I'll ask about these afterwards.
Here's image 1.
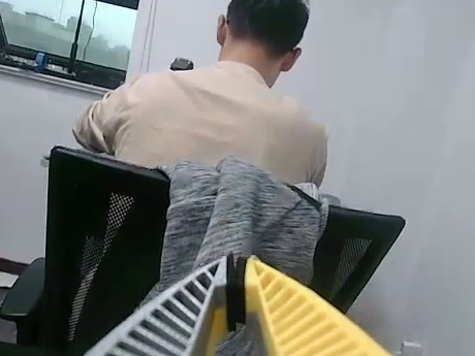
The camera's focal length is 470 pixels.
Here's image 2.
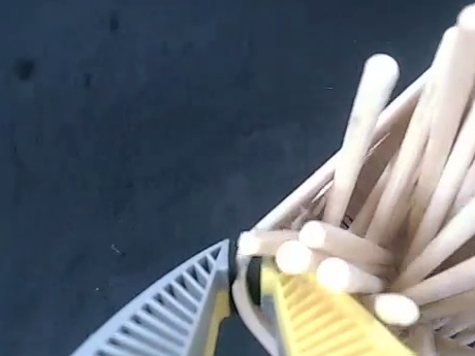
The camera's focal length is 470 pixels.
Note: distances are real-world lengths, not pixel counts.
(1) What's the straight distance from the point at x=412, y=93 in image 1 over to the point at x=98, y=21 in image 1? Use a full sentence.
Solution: Between the point at x=412, y=93 in image 1 and the point at x=98, y=21 in image 1, the distance is 1.27 meters.
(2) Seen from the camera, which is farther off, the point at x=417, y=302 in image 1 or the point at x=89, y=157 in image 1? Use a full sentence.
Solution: Seen from the camera, of the point at x=417, y=302 in image 1 and the point at x=89, y=157 in image 1 the further one is the point at x=417, y=302 in image 1.
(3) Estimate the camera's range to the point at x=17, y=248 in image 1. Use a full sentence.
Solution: From where the picture was taken, the point at x=17, y=248 in image 1 is about 1.96 meters away.
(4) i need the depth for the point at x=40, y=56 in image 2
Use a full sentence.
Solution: The photo places the point at x=40, y=56 in image 2 at a depth of 0.35 meters.
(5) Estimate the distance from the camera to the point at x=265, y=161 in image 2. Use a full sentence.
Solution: The point at x=265, y=161 in image 2 is at a depth of 0.30 meters.
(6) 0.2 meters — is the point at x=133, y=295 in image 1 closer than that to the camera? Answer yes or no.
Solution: No
